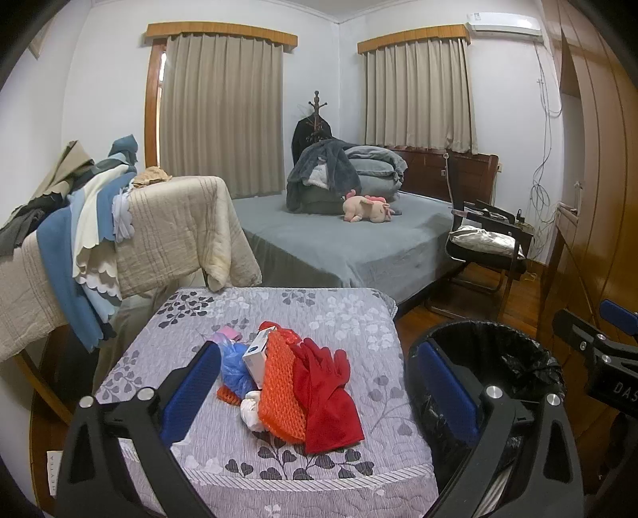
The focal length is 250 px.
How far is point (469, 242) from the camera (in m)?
1.112
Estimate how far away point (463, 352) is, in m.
0.457
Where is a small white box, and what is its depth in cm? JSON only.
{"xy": [255, 355], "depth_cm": 30.5}
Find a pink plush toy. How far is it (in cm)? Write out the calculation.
Position in the image: (357, 207)
Endpoints: (343, 206), (389, 206)
Apparent size = 389 - 343 = 46 px
Actual size ≈ 28.0 cm
Depth = focal length * actual size / apparent size = 250 * 28.0 / 46 = 152.2 cm
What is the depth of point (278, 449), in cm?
26.2
